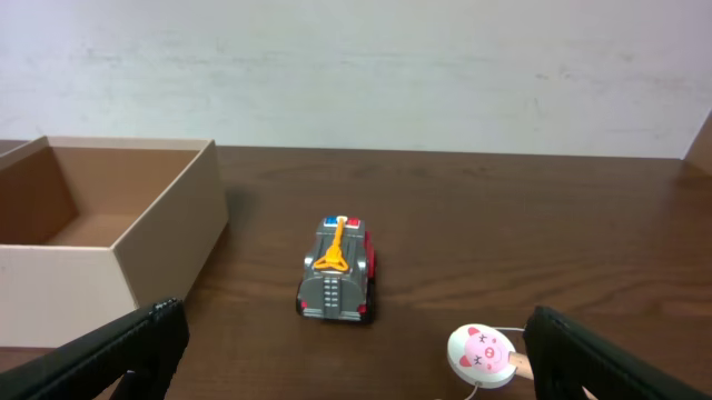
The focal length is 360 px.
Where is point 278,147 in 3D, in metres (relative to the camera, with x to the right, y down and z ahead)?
(-0.129, -0.089, 0.628)

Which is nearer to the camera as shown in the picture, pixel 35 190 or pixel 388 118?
pixel 35 190

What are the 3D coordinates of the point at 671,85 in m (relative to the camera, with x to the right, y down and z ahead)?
(0.499, -0.178, 0.560)

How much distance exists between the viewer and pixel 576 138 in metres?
0.604

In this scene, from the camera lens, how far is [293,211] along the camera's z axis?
1.481ft

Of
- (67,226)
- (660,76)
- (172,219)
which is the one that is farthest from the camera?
(660,76)

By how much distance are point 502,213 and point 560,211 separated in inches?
3.03

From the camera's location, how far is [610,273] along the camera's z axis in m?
0.359

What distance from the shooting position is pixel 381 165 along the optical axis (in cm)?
57.2

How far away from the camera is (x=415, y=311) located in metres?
0.316

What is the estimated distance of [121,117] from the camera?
0.599 meters

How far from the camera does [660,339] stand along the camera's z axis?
0.959 feet

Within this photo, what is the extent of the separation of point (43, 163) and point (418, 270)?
0.404 metres

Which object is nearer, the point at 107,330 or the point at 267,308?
the point at 107,330

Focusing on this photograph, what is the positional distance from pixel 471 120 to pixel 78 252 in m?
0.547

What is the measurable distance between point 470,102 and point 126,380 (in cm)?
59.0

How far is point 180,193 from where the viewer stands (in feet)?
1.035

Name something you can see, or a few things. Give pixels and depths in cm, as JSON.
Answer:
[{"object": "stick", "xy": [520, 363], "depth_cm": 26.0}, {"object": "red toy car", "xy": [338, 273], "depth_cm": 27.5}]
